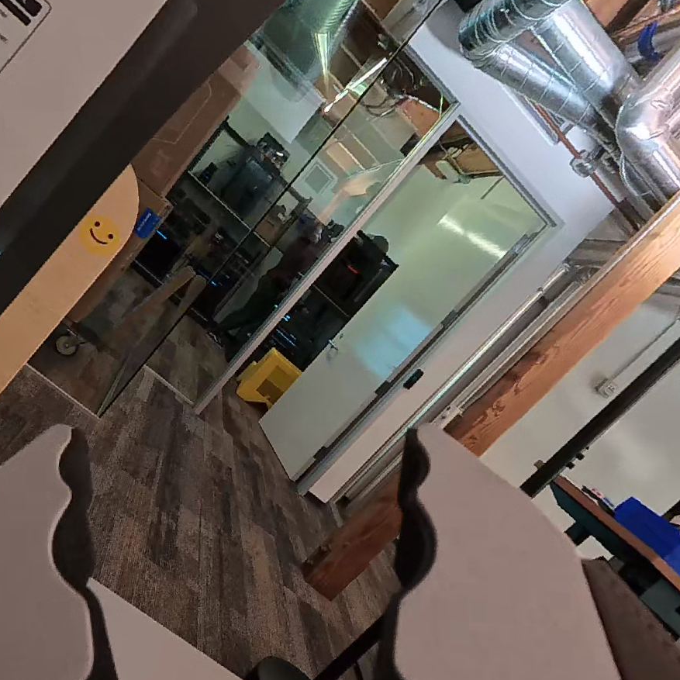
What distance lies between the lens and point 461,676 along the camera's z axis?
69 millimetres

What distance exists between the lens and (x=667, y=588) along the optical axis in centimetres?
207.8

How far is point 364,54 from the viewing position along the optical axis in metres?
4.031

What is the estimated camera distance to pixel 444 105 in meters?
4.211

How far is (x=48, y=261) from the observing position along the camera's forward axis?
1.250 feet

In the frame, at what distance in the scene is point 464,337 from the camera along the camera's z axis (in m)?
4.393

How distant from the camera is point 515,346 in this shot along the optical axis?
4.959m

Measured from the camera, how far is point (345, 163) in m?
4.395

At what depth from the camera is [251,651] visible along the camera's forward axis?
6.784 feet
